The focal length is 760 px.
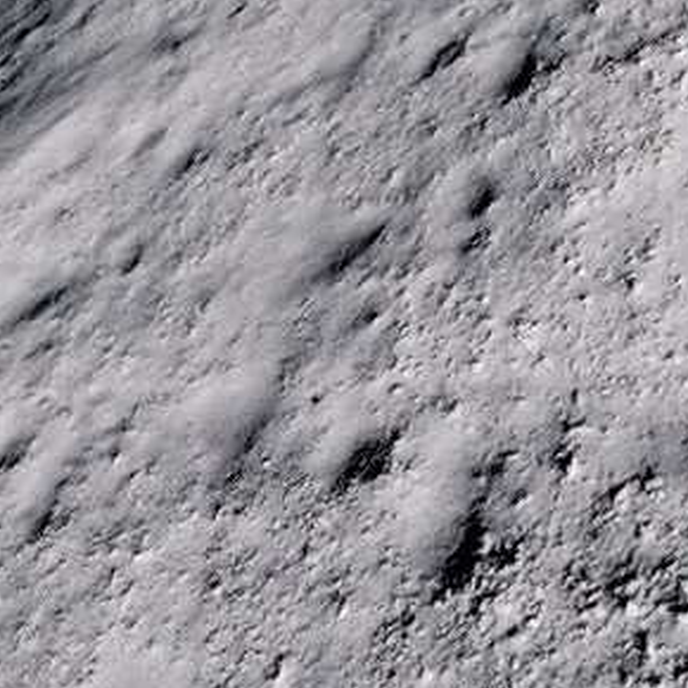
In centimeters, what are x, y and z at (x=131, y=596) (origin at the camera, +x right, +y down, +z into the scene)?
(-164, 194, 619)

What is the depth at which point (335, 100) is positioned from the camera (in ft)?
26.0

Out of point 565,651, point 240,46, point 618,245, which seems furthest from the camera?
point 240,46

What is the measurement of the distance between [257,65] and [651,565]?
23.8 feet

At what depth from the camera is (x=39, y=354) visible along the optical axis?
8.51 meters

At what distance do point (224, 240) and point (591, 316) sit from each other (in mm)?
3999

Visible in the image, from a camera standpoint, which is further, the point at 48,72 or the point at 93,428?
the point at 48,72

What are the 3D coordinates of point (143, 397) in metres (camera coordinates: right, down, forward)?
(-1.86, 0.47, 7.28)

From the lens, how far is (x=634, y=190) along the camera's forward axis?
5454mm

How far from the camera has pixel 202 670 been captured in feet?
18.2

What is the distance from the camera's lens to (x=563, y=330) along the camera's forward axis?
5296 millimetres

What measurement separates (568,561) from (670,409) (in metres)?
1.13

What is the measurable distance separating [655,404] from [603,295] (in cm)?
89

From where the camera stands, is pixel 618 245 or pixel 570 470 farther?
pixel 618 245

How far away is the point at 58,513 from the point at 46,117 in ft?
22.5

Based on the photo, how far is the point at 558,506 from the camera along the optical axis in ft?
15.7

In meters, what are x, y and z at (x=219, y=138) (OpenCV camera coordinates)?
(-1.44, -2.42, 8.75)

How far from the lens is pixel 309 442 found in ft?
19.7

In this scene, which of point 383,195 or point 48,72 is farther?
point 48,72

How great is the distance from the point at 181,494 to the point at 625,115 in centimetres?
471

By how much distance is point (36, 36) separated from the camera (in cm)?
1360

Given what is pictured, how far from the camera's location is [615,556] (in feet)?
14.6

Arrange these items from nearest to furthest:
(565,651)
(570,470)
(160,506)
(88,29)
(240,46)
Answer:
1. (565,651)
2. (570,470)
3. (160,506)
4. (240,46)
5. (88,29)
